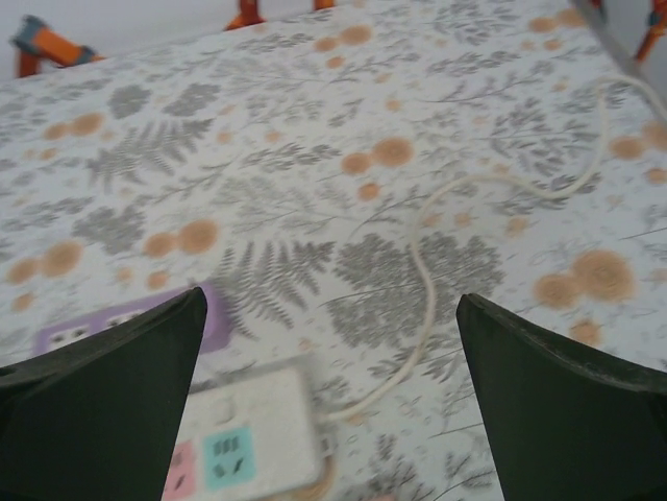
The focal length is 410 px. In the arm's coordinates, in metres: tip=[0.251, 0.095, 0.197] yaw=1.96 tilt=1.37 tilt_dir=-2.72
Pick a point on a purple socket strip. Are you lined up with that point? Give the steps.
Purple socket strip: at (56, 336)
Spot straight below the gripper: (370, 393)
Offset right in the picture ≈ -0.260 m
Offset up in the picture ≈ 0.044 m
Picture right, in the arm's axes = (cos(yaw), sin(yaw)) = (cos(1.96), sin(1.96)) = (-0.379, 0.925)
Picture up, in the arm's axes = (-sin(yaw), cos(yaw)) = (-0.925, -0.379)
Move = offset right × picture right + offset up × picture up = -0.260 × (-0.379, 0.925) + 0.044 × (-0.925, -0.379) = (0.058, -0.257) m
New position = tip + move = (0.251, 0.095) + (0.058, -0.257) = (0.309, -0.162) m
Length of the move = √(0.058² + (-0.257)²) = 0.263 m
Lined up (within 0.02 m)? 0.263 ≥ 0.02, so no
